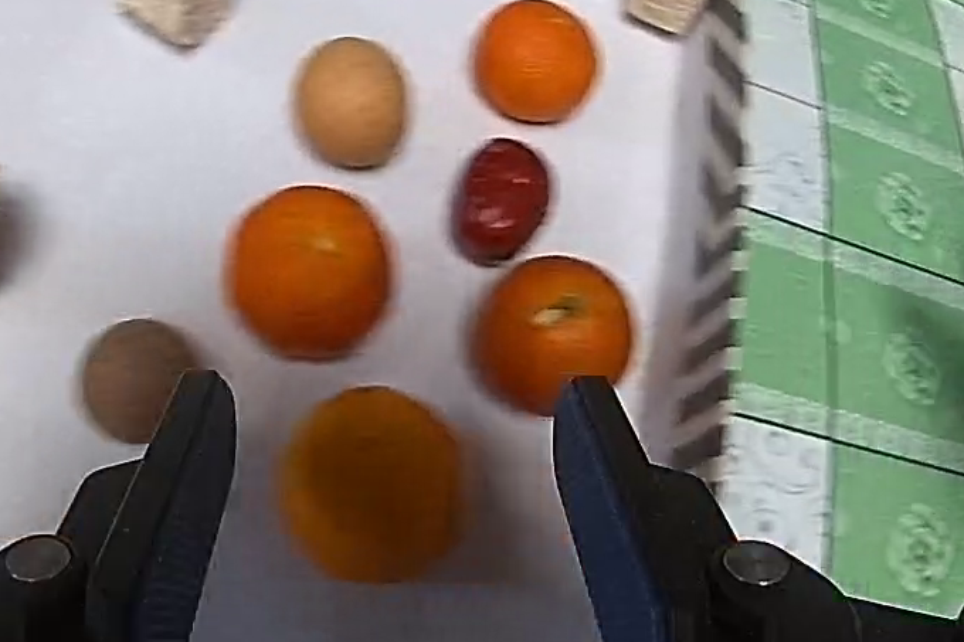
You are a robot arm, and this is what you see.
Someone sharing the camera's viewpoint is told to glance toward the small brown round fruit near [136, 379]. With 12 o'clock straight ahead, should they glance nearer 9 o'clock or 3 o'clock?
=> 9 o'clock.
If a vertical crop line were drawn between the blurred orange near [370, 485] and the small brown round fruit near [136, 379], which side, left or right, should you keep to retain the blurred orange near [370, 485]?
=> Right.
